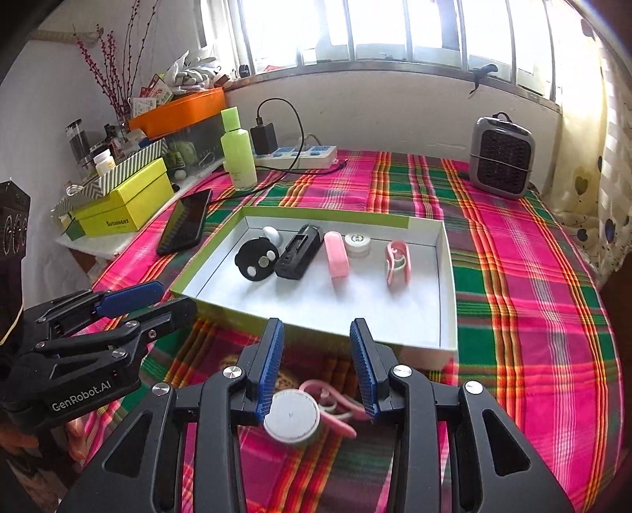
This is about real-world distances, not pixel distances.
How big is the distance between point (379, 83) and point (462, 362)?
593 mm

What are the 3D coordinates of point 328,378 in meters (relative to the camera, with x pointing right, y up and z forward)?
(0.011, -0.084, 0.166)

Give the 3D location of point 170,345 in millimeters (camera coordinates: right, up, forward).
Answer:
(-141, -79, 199)

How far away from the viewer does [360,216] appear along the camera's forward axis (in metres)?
0.255

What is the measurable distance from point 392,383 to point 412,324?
0.125 meters

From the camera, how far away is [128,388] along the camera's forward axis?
0.072 metres

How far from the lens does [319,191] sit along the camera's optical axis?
1.195ft

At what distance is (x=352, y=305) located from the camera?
0.211 meters

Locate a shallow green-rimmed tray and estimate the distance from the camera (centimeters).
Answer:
[448,284], 17.9 centimeters

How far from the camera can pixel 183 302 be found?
0.439 feet

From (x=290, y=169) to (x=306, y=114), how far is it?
0.230m

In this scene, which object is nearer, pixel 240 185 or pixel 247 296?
pixel 247 296

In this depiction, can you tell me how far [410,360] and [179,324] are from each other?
6.04 inches

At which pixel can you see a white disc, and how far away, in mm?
[358, 244], 239 mm

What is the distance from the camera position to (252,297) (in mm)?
231

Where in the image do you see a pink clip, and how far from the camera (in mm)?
(338, 424), 124 mm

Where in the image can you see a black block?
[298, 253]

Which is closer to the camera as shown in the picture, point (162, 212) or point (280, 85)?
point (162, 212)

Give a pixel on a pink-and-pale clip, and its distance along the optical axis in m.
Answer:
(397, 263), 0.221 m

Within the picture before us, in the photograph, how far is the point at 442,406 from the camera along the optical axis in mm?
63

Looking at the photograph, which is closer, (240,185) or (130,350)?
(130,350)

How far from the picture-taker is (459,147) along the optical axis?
1.589 ft
